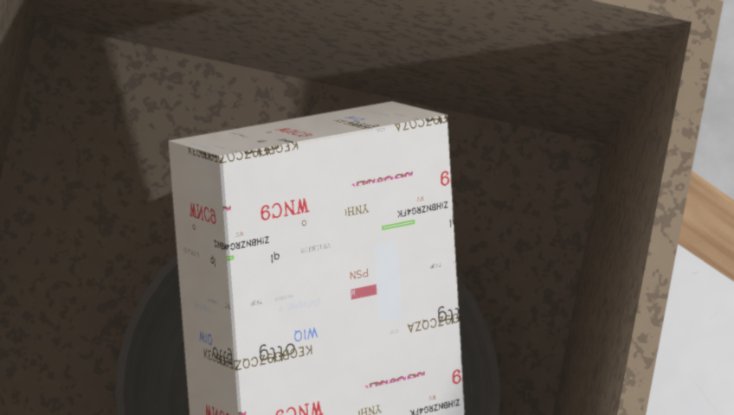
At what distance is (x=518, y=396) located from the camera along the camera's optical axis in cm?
132.8

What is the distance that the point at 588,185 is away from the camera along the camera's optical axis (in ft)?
4.41

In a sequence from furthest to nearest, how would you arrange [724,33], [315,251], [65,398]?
[724,33] → [65,398] → [315,251]

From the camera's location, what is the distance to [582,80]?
4.106 ft

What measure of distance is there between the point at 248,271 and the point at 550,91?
0.745ft

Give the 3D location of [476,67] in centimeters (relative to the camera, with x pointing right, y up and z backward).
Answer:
(4.3, 5.4, -126.6)

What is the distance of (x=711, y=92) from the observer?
221.9cm

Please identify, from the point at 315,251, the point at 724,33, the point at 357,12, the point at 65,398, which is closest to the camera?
the point at 315,251

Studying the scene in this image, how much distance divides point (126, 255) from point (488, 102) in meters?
0.16

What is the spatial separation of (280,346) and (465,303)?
0.20 meters

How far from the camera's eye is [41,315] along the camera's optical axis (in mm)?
1320

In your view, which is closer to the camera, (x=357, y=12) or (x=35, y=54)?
(x=357, y=12)

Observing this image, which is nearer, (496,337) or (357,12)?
(357,12)

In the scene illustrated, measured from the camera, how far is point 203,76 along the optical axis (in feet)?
4.41

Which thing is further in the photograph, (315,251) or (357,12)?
(357,12)

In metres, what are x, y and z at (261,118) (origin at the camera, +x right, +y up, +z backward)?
(-0.043, 0.037, -1.341)

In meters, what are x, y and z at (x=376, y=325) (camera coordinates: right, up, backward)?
(0.003, -0.041, -1.123)

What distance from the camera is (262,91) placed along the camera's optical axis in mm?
1343

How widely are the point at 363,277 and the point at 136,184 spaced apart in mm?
237

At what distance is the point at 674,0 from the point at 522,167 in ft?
0.72

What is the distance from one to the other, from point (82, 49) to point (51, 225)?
0.245 ft

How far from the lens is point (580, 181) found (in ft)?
4.41

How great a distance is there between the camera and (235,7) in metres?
1.25
